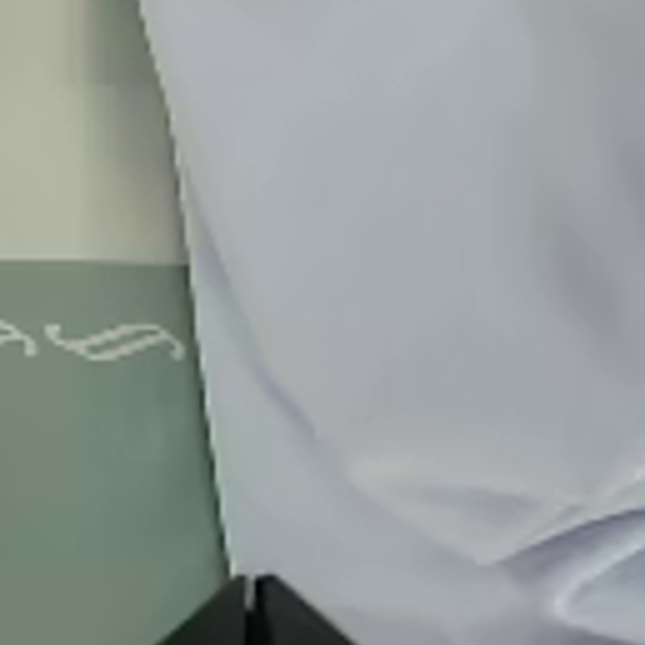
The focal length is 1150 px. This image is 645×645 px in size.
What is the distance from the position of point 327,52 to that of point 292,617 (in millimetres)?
146

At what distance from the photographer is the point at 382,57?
0.271 m

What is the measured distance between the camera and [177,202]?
27.9cm

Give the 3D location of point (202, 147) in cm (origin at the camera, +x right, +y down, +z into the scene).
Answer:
(-2.8, -4.1, 27.0)

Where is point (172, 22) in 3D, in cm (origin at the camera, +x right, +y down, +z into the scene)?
(-3.5, -6.9, 26.6)

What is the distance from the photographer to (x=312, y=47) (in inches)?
10.62

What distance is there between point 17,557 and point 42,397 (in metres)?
0.043

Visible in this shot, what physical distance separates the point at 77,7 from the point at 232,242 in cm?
6.5

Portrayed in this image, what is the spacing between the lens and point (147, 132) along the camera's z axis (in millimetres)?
274

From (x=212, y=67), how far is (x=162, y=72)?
0.012 metres

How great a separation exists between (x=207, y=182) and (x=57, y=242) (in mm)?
40

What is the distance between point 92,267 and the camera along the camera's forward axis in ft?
0.908

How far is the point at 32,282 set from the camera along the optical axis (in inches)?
10.81

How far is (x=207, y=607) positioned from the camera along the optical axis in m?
0.175

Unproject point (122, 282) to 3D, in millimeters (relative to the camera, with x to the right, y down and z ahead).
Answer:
(-49, -10, 278)

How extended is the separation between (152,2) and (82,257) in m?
0.062

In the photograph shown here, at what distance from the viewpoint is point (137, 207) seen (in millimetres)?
277

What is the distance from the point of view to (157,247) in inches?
11.00
